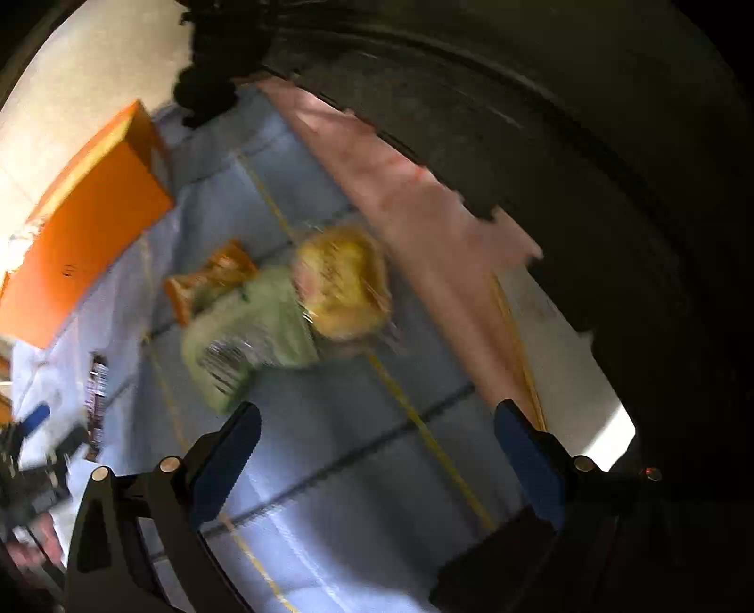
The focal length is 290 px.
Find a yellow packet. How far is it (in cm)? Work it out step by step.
Position in the image: (343, 287)
Endpoints: (299, 297), (387, 269)
Span in pixels = √((387 − 299)² + (297 − 269)²) = 92 px
Physical span ≈ 6.7 cm
Depth = focal length × physical span ÷ span in pixels = 290 × 6.7 ÷ 92 = 21.1 cm
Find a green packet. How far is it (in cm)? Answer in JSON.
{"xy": [249, 340], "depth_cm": 19.9}
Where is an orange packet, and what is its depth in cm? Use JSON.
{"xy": [212, 278], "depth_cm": 22.0}
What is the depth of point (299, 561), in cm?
15.2
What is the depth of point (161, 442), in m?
0.17
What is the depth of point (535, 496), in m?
0.07
